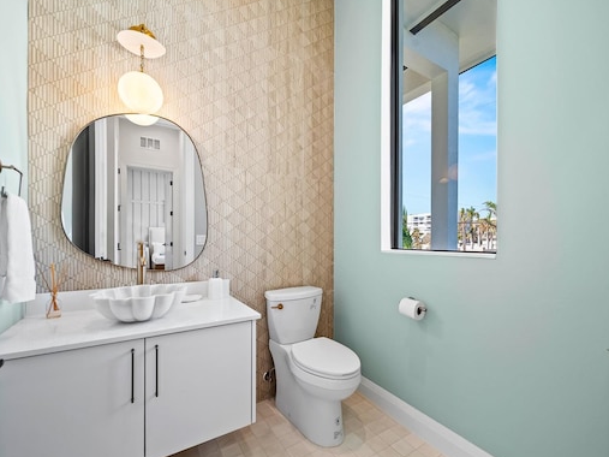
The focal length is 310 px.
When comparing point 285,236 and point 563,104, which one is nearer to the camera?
point 563,104

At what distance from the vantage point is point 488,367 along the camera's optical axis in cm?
134

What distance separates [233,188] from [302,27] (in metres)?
1.28

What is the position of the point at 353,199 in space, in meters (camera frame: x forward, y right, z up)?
(2.22, 0.36, 0.21)

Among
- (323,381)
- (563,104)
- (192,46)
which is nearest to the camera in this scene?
(563,104)

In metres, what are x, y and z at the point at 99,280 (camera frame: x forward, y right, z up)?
(1.67, -1.04, -0.27)

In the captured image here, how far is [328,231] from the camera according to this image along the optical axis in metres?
2.39

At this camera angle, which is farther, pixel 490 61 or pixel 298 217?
pixel 298 217

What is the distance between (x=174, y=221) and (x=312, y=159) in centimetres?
104

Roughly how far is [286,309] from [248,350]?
0.50 metres

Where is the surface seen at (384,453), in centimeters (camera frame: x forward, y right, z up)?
(154, 42, -115)

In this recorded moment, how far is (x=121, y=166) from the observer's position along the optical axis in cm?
177

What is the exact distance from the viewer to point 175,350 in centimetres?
132

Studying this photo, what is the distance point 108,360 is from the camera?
3.97ft

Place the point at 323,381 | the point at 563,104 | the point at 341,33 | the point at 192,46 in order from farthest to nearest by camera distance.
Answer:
1. the point at 341,33
2. the point at 192,46
3. the point at 323,381
4. the point at 563,104

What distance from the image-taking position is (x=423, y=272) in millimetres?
1667

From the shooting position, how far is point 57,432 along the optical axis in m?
1.13

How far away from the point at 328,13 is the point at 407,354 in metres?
2.47

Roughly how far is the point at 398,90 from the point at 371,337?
5.37 ft

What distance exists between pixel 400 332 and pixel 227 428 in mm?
1035

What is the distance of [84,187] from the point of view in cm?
167

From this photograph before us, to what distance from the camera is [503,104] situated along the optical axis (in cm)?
132

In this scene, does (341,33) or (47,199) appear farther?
(341,33)
